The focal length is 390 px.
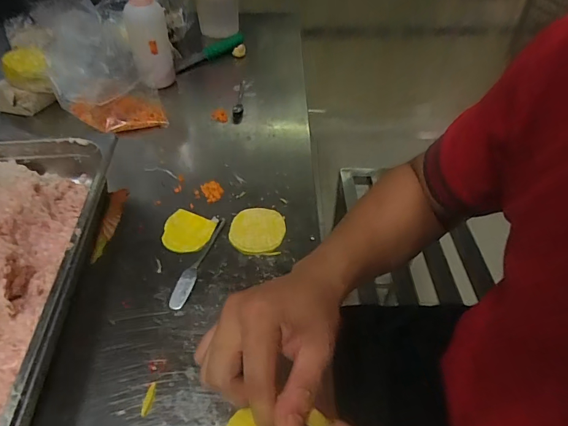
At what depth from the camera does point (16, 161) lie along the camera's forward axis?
53.2cm

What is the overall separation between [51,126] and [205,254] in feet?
1.547

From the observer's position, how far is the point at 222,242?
0.495 meters

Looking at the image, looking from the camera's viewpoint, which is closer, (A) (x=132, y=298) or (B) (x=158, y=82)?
(A) (x=132, y=298)

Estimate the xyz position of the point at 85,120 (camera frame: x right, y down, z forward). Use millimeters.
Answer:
(-341, -159, 660)

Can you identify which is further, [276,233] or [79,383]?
[276,233]

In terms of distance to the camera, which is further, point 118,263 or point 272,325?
point 118,263

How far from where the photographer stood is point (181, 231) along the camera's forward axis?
1.650 ft

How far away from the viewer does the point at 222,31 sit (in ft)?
3.899

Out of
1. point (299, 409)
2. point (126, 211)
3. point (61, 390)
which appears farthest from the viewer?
point (126, 211)

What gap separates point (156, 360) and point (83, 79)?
50.0 centimetres

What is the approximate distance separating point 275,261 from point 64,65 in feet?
1.552

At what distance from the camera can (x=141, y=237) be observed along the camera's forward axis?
1.661 ft

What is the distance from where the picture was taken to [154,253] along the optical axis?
48.3 centimetres

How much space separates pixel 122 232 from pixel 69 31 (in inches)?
12.81

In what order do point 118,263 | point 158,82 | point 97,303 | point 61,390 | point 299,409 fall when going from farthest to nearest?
point 158,82 > point 118,263 > point 97,303 > point 61,390 > point 299,409

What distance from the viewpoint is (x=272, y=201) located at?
1.788 ft

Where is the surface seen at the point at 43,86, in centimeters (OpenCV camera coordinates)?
(-42.4, -22.3, 67.6)

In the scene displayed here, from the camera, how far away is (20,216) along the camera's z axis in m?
0.419

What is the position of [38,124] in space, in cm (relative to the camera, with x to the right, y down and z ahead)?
(-45.9, -16.4, 71.7)

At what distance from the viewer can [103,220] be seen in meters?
0.502

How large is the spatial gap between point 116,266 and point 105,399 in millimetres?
161

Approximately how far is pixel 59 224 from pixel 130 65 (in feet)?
1.330
